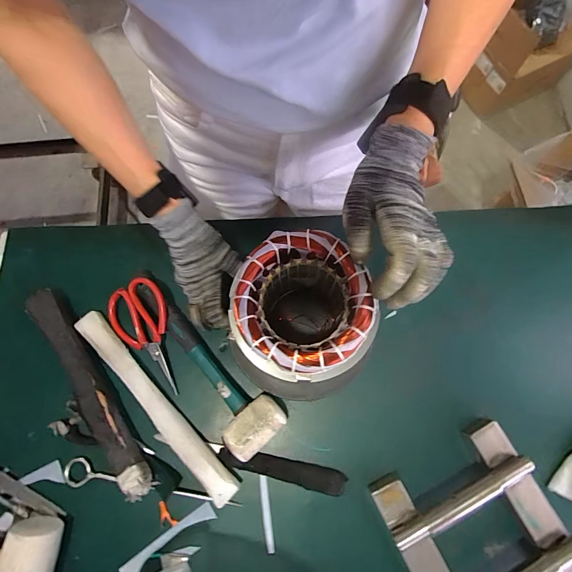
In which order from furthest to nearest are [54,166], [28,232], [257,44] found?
[54,166] → [28,232] → [257,44]

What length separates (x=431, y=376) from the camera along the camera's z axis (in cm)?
45.7

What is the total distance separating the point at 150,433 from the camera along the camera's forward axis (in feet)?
1.43

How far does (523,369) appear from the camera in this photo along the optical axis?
45.2 centimetres

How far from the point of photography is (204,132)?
0.39 m

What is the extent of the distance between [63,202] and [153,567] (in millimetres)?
1299

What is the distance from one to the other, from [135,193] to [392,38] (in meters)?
0.30

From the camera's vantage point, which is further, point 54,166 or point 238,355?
point 54,166

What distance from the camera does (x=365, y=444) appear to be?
1.413ft

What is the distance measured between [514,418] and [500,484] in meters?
0.10

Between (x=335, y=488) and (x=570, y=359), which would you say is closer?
(x=335, y=488)

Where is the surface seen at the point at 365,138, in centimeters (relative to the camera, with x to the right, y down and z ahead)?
(8.4, -15.6, 34.9)

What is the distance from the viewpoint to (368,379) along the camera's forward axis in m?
0.46

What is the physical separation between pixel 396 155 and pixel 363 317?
0.14 m

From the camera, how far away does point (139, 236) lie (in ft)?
1.62

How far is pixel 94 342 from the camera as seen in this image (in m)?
0.43

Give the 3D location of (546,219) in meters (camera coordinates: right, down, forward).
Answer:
(0.402, -0.103, 0.510)

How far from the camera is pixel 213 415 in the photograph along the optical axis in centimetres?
43.4

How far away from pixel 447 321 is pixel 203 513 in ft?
1.35

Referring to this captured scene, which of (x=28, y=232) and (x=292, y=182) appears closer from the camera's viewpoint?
(x=292, y=182)

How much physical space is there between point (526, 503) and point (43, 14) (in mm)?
682

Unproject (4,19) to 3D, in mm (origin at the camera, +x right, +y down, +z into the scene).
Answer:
(-223, -212, 262)

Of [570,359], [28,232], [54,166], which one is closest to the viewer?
[570,359]
